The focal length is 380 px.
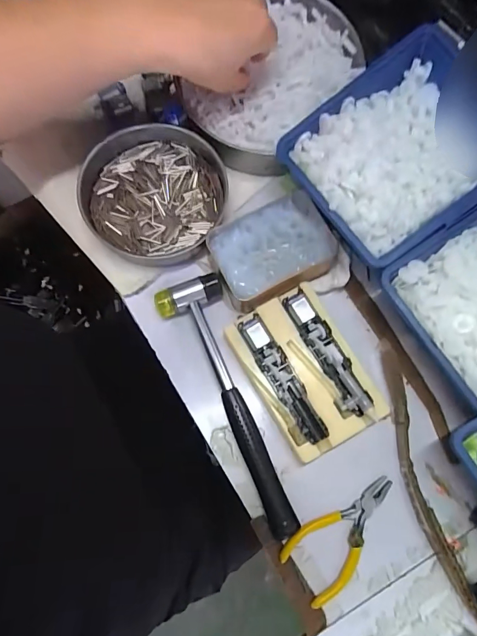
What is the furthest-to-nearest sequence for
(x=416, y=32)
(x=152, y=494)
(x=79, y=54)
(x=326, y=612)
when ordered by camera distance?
(x=152, y=494), (x=416, y=32), (x=79, y=54), (x=326, y=612)

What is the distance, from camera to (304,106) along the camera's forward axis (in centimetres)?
39.8

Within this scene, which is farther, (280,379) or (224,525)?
(224,525)

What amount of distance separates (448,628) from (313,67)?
512 millimetres

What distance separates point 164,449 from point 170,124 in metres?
0.338

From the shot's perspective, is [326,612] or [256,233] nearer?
[326,612]

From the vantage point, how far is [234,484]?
12.02 inches

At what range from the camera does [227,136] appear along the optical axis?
40.6cm

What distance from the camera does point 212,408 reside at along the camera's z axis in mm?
334

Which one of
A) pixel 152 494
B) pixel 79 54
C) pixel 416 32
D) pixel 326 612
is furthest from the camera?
pixel 152 494

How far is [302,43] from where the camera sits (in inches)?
16.91

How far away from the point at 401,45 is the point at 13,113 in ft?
1.048

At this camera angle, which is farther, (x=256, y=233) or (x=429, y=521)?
(x=256, y=233)

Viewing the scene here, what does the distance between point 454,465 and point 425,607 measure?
0.121 metres

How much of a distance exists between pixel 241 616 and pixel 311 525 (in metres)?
0.816

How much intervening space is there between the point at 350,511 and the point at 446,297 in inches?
7.53

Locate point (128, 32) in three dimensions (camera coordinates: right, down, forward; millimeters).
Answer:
(-79, -192, 320)

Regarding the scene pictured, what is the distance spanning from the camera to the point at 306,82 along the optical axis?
407 mm

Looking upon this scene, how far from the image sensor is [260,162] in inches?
15.59

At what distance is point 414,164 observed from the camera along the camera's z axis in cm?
36.5

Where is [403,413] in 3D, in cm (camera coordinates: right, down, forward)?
(14.2, 8.8, 31.6)

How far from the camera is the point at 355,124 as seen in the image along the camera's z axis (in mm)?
351

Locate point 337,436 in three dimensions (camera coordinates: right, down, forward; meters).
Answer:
(0.083, 0.106, 0.306)
